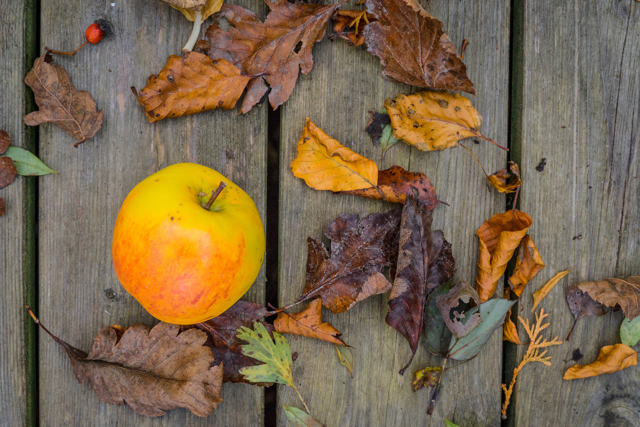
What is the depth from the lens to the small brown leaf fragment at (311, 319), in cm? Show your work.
Opposite edges: (275, 330), (349, 345)
Real size parallel to the image plane ≈ 4.1 cm
Apparent size = √((349 − 275)² + (345 − 330)²) = 76 px
Focal length ≈ 1160 px
Distance = focal length × real size / apparent size = 1160 × 4.1 / 76 = 62.6 cm
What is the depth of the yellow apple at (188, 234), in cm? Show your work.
Opposite edges: (188, 162), (188, 324)
Real size parallel to the image plane ≈ 8.0 cm
Apparent size = 324 − 162 = 162 px
Distance = focal length × real size / apparent size = 1160 × 8.0 / 162 = 57.3 cm
